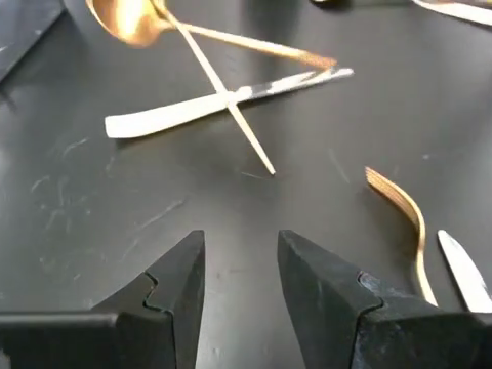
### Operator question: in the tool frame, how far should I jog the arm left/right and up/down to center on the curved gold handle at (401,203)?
0.112 m right, then 0.027 m down

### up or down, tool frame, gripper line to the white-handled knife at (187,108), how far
0.022 m up

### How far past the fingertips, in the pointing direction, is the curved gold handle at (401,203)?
about 0.100 m

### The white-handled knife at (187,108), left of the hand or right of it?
left

